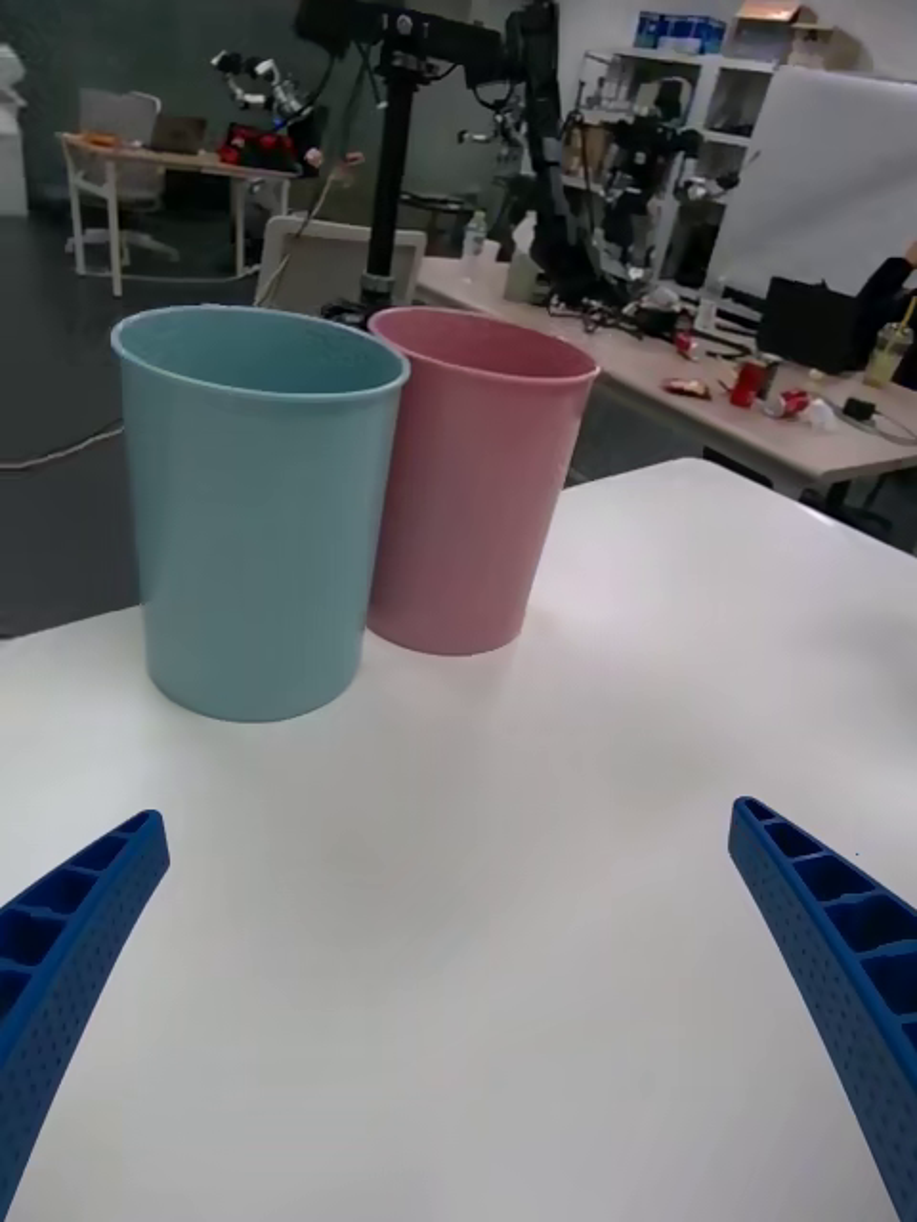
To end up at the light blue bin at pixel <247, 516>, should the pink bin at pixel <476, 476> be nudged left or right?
Left.

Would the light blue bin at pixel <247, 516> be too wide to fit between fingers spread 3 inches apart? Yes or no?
Yes.

